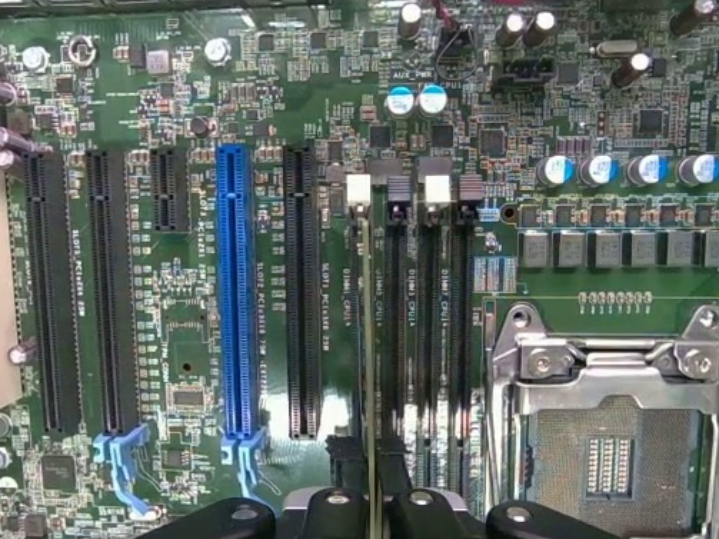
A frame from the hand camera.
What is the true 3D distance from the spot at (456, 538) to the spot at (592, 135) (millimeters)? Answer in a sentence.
The estimated distance from the spot at (592, 135) to the spot at (456, 538) is 128 millimeters.
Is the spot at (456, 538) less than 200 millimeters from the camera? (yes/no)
yes
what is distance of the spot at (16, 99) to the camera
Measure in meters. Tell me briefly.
The depth of the spot at (16, 99) is 0.178 meters.
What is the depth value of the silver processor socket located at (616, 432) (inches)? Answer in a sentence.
The estimated depth of the silver processor socket located at (616, 432) from the camera is 6.9 inches.
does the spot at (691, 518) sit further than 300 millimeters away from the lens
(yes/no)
no
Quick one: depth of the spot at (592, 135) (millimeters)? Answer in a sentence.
In camera coordinates, the spot at (592, 135) has a depth of 170 millimeters.
